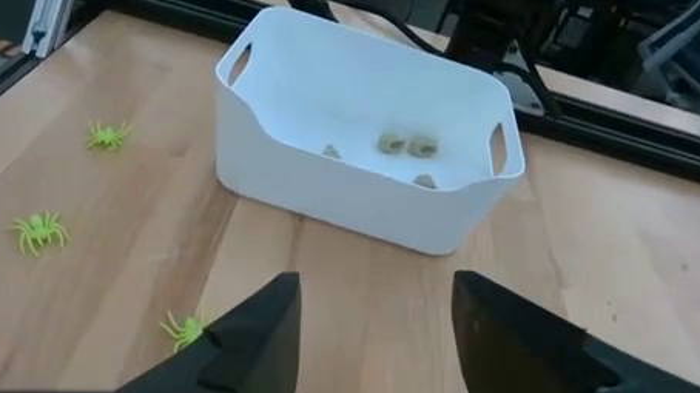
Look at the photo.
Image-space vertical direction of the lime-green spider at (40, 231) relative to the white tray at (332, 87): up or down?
down

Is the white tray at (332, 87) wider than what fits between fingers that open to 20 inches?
no

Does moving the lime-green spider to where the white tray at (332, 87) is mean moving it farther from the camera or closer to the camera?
farther

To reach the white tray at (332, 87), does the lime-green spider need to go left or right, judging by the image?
right

